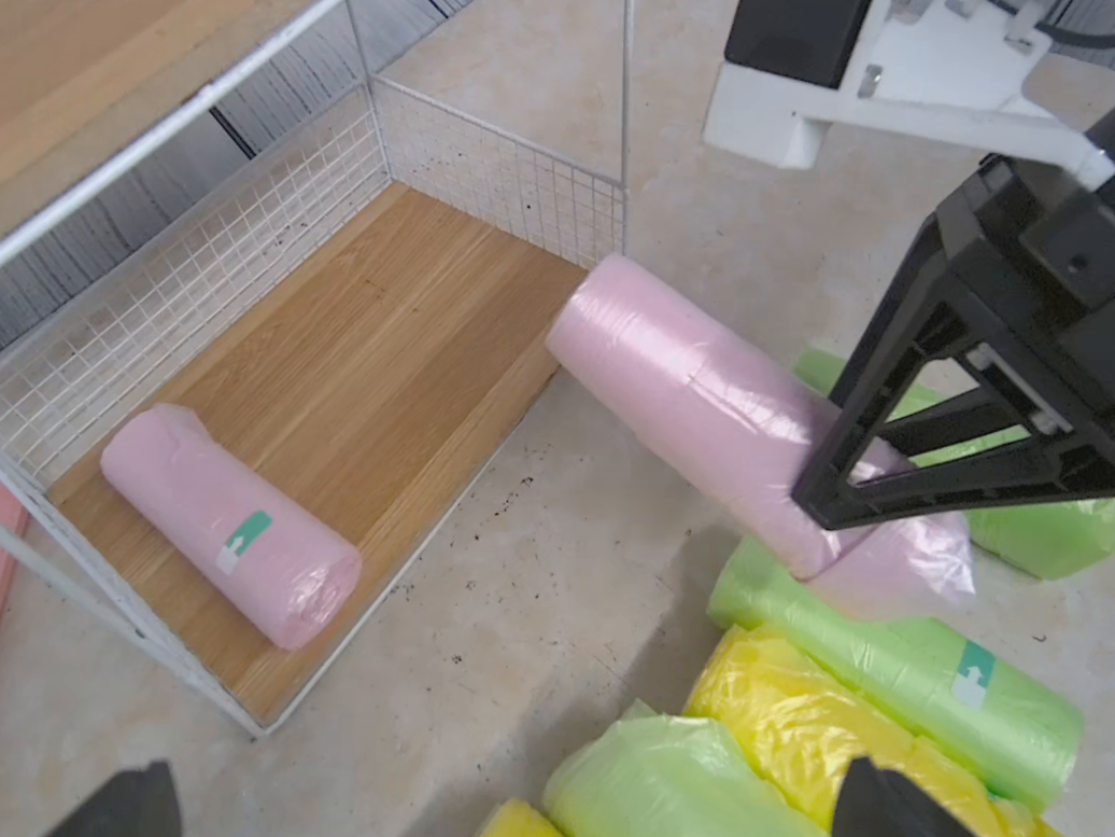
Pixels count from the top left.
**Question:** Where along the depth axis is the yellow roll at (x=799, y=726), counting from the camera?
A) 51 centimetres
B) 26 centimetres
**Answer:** B

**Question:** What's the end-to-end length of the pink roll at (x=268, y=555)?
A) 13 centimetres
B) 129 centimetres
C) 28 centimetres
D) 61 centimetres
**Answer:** A

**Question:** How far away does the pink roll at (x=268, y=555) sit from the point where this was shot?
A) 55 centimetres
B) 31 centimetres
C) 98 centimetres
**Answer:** B

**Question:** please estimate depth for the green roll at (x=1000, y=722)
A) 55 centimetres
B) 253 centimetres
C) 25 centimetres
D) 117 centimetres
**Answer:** C

